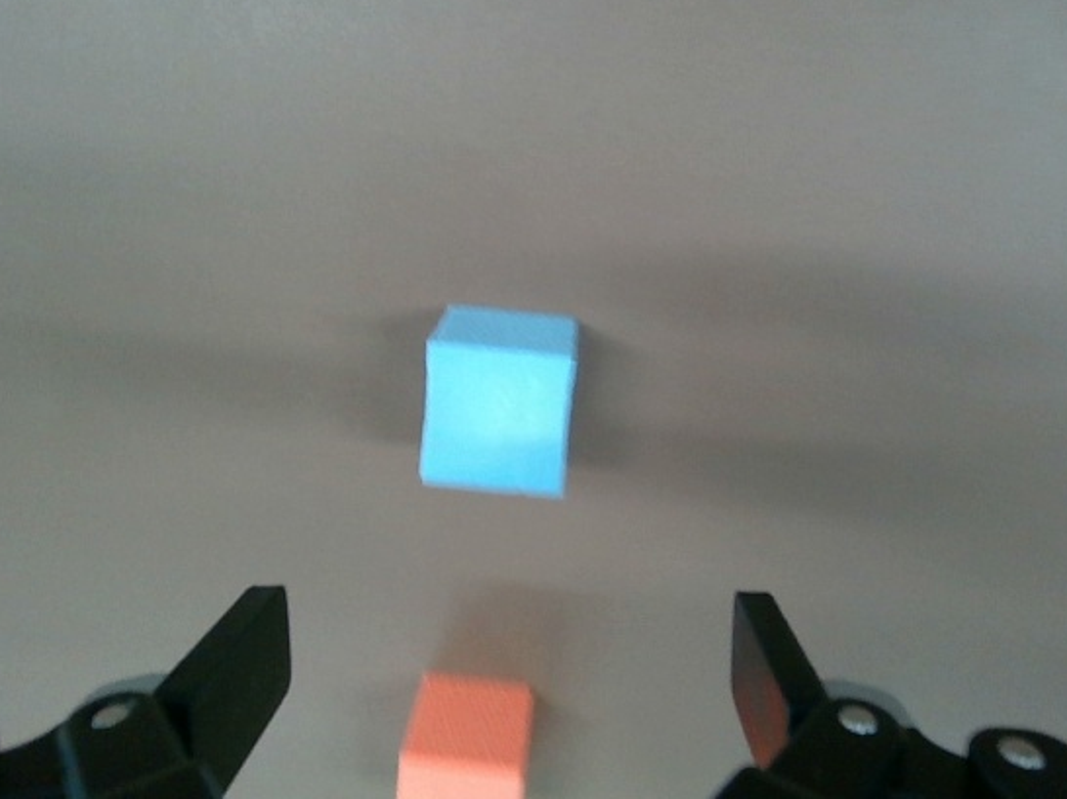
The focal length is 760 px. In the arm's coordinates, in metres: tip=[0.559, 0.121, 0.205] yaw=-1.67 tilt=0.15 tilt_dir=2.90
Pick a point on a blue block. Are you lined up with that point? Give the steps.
Blue block: at (501, 403)
Spot straight below the gripper: (544, 387)
Offset right in the picture ≈ -0.017 m
Offset up in the picture ≈ -0.007 m
Picture right, in the arm's axes = (cos(yaw), sin(yaw)) = (cos(-1.67), sin(-1.67)) = (-0.099, -0.995)
Picture up, in the arm's axes = (-sin(yaw), cos(yaw)) = (0.995, -0.099)
Move = offset right × picture right + offset up × picture up = -0.017 × (-0.099, -0.995) + (-0.007) × (0.995, -0.099) = (-0.005, 0.018) m
Goal = tip + move = (0.559, 0.121) + (-0.005, 0.018) = (0.554, 0.139) m
Length of the move = √((-0.005)² + 0.018²) = 0.019 m
Lined up (within 0.02 m)? 0.019 < 0.02, so yes
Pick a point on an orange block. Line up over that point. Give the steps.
Orange block: at (468, 743)
Spot straight below the gripper: (544, 387)
Offset right in the picture ≈ -0.043 m
Offset up in the picture ≈ -0.197 m
Picture right, in the arm's axes = (cos(yaw), sin(yaw)) = (cos(-1.67), sin(-1.67)) = (-0.099, -0.995)
Picture up, in the arm's axes = (-sin(yaw), cos(yaw)) = (0.995, -0.099)
Move = offset right × picture right + offset up × picture up = -0.043 × (-0.099, -0.995) + (-0.197) × (0.995, -0.099) = (-0.192, 0.062) m
Goal = tip + move = (0.559, 0.121) + (-0.192, 0.062) = (0.367, 0.183) m
Length of the move = √((-0.192)² + 0.062²) = 0.202 m
Already lined up (within 0.02 m)? 0.202 ≥ 0.02, so no
